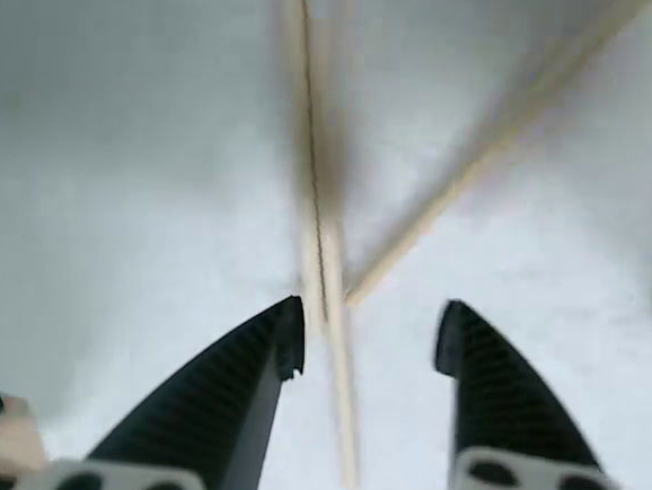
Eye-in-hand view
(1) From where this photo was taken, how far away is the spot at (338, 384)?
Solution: 6.8 in.
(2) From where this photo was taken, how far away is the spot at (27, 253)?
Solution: 6.1 in.
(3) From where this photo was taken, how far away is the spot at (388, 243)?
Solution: 5.9 in.
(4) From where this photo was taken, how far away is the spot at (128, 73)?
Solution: 5.1 in.
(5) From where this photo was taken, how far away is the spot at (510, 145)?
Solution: 5.4 in.
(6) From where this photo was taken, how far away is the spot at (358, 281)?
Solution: 6.1 in.
